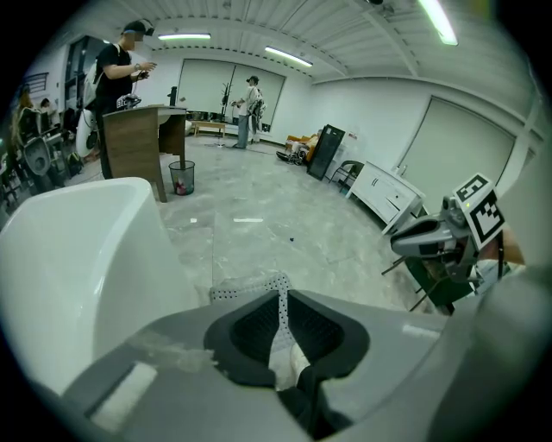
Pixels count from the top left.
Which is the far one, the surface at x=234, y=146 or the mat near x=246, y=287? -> the surface at x=234, y=146
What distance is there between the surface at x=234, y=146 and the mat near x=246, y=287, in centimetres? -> about 325.0 centimetres
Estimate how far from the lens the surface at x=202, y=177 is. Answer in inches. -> about 54.1 inches
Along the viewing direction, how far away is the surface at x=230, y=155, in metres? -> about 2.235 metres
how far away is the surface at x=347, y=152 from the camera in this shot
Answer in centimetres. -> about 237.4 centimetres
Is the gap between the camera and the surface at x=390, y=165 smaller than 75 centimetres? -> no
